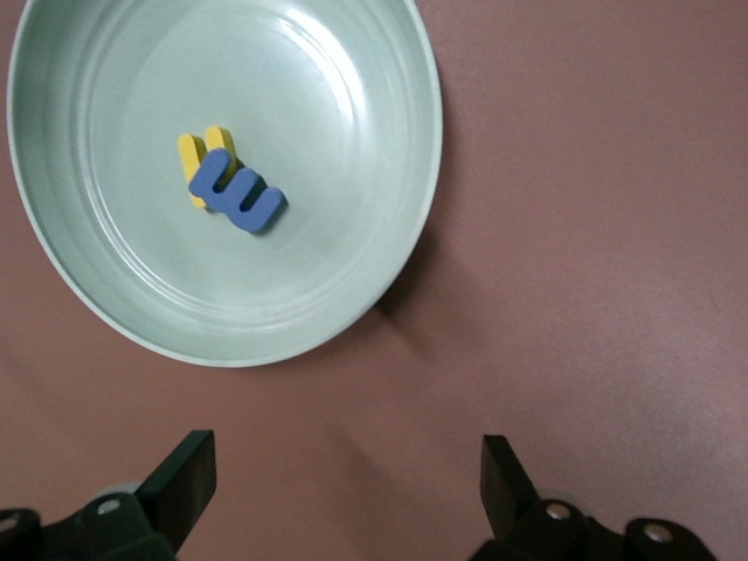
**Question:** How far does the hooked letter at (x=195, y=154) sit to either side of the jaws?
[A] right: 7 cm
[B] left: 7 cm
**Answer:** B

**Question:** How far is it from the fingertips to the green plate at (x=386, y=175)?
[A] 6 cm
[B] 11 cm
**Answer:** B

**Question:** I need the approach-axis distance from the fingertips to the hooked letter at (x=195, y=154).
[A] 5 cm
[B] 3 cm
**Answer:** A

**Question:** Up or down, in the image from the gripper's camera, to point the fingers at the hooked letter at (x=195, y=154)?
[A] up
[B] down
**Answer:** A

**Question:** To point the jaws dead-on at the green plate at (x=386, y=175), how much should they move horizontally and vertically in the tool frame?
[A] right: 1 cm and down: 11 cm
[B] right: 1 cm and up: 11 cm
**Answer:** B

